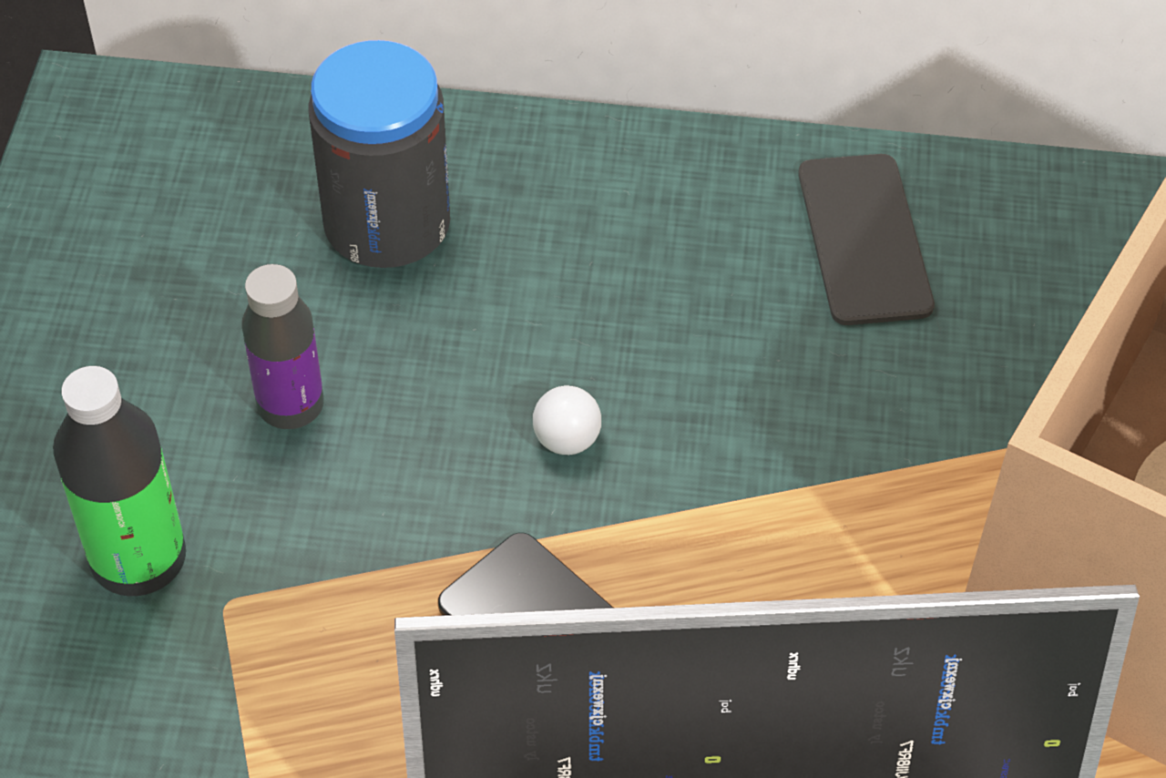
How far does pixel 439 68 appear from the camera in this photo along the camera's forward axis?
1.726 metres

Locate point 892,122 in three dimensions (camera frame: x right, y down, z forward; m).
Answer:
(0.240, -0.206, 1.714)

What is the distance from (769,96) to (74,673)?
721 mm

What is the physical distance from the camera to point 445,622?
105.5cm

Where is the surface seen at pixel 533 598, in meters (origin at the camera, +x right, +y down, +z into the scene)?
(-0.030, 0.124, 1.316)

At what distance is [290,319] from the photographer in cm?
132.1

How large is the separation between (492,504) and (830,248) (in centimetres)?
29.8

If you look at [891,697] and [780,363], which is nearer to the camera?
[891,697]

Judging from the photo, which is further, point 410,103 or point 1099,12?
point 1099,12

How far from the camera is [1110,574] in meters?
1.161

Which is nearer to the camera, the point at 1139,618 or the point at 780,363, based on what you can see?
the point at 1139,618

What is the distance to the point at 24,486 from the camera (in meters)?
1.369

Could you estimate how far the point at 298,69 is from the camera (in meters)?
1.746

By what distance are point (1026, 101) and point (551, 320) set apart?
0.458m

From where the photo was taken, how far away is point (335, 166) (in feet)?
4.584

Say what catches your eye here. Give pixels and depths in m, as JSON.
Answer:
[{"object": "jar", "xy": [380, 153], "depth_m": 1.377}, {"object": "bottle", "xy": [117, 486], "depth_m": 1.231}]

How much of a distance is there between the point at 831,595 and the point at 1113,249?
342mm

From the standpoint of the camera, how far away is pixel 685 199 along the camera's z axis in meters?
1.512
